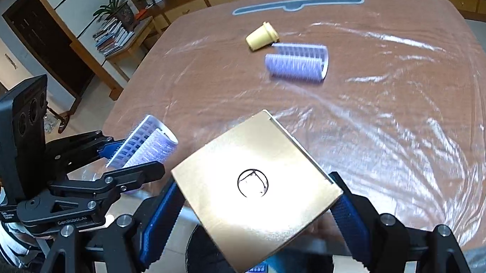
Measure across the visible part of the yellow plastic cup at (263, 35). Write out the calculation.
Real size ≈ 4.6 cm
Edges: (246, 43), (275, 30)
Apparent size = √((275 − 246)² + (43 − 30)²) = 32 px
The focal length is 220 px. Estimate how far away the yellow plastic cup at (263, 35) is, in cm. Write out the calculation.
Distance from the camera = focal length × real size ÷ apparent size = 220 × 4.6 ÷ 32 = 31.6 cm
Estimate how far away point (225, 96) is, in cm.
29.0
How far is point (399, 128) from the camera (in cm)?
18.8
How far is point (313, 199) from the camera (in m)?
0.084
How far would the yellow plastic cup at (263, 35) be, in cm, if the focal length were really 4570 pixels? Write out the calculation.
Distance from the camera = focal length × real size ÷ apparent size = 4570 × 4.6 ÷ 32 = 656.9 cm
